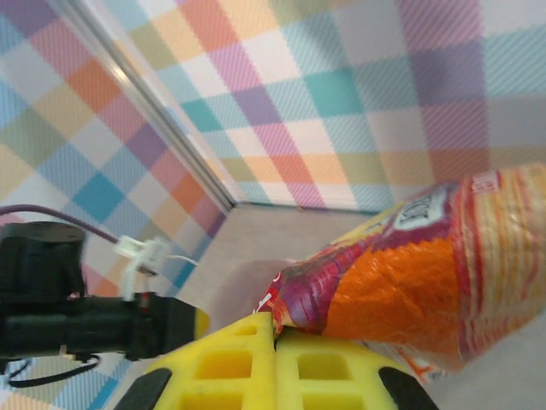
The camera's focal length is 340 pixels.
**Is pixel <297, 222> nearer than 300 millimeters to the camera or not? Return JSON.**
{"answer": false}

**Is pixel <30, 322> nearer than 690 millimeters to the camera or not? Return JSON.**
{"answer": true}

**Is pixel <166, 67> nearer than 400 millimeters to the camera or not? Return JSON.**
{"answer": false}

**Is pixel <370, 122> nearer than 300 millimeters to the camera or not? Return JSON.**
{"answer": false}

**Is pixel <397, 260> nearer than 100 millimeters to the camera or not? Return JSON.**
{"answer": true}

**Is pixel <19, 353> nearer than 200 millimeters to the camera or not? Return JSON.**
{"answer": false}

